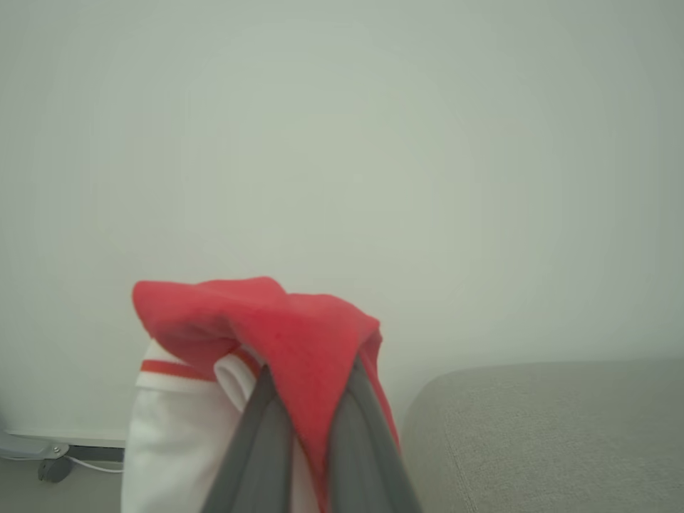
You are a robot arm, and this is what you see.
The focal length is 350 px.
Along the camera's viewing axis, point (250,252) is 24.2in out.
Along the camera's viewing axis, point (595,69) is 20.6in out.
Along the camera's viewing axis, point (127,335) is 26.2in out.
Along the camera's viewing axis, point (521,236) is 23.5in out.
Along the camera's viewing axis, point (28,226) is 23.7in out.
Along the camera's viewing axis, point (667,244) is 23.4in out.
